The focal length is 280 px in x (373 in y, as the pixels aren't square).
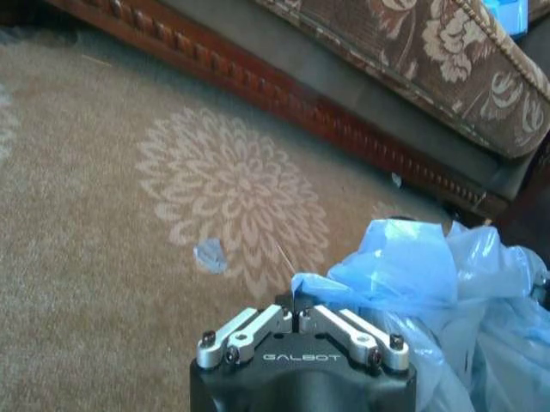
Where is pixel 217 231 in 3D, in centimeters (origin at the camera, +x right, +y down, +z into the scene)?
(-11.2, 3.0, 51.5)

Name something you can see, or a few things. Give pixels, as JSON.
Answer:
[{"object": "crinkled light blue garbage bag", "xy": [413, 267]}]

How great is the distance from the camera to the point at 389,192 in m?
1.036

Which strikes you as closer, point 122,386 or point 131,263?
point 122,386

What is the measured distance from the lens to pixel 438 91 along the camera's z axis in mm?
700

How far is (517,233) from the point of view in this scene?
22.05 inches

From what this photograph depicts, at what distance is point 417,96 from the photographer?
27.49 inches

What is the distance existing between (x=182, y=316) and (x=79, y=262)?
14.3 centimetres

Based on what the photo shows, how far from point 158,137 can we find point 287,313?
1.687 ft

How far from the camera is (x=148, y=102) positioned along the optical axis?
2.079ft

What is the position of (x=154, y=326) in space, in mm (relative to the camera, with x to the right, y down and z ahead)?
(-164, 115, 367)

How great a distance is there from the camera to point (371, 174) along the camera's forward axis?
3.448 ft

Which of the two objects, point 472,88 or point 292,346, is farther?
point 472,88

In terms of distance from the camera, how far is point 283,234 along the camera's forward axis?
602mm

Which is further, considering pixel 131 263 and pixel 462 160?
pixel 462 160

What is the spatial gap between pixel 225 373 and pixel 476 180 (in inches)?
48.36

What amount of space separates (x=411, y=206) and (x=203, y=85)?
0.816m

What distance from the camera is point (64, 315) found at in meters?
0.321
